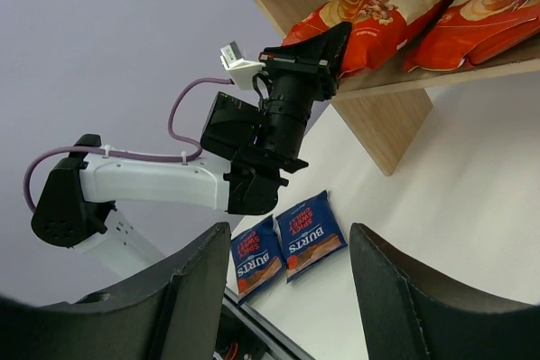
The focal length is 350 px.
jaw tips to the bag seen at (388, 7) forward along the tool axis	36.1 cm.
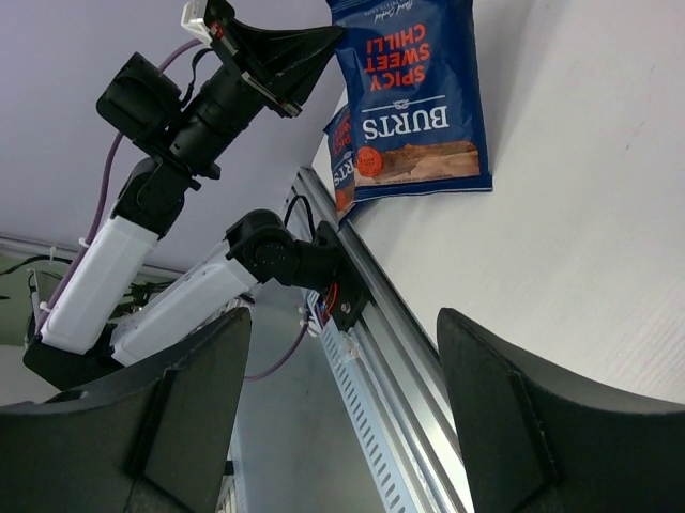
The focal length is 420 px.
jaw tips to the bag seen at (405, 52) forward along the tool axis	29.5 cm.
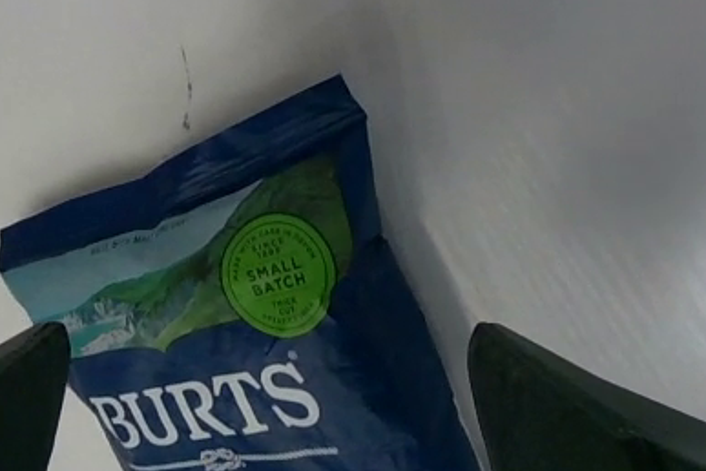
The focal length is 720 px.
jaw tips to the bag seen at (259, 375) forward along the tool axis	1.1 cm.
